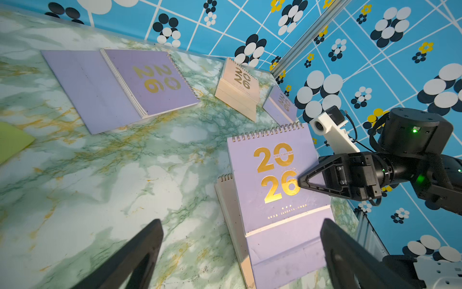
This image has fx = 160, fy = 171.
[request] The lilac calendar at (272, 180), left of the hand or right of it?
[reply] Right
[request] Along the approach vector, what's the offset from the TCP to the lilac calendar at (272, 180)?
[reply] ~13.8 cm
